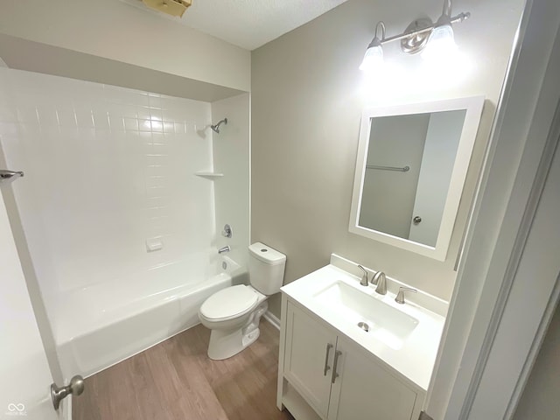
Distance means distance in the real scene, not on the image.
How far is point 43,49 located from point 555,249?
6.89 feet

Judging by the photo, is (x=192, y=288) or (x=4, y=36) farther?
(x=192, y=288)

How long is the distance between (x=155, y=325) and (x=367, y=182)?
1.95 meters

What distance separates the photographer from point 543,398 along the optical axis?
0.33 meters

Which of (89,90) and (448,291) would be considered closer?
(448,291)

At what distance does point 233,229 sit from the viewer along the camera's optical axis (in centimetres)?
244

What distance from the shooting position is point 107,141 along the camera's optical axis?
1.94m

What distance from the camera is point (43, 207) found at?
1.75 m

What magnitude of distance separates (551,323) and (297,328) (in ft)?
3.43

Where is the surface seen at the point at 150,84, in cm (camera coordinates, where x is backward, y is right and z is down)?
(-178, -103, -100)

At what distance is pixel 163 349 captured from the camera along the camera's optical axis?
5.98 feet

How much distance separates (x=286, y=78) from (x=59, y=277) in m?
2.44

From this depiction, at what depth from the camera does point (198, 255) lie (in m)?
2.63

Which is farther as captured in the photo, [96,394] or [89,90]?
[89,90]

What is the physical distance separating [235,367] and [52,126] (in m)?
2.30

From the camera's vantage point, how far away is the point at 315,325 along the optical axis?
1099 millimetres

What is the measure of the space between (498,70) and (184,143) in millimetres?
2347

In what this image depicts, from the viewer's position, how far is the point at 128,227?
2162 millimetres

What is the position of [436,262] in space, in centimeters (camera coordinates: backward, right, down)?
(-108, 75, 25)

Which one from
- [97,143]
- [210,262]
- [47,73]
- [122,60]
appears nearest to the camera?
[122,60]

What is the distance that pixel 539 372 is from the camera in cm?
33

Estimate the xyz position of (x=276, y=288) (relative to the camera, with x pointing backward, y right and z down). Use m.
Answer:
(-1.90, -0.03, 0.66)

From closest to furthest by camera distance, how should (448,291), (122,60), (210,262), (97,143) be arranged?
(448,291) < (122,60) < (97,143) < (210,262)
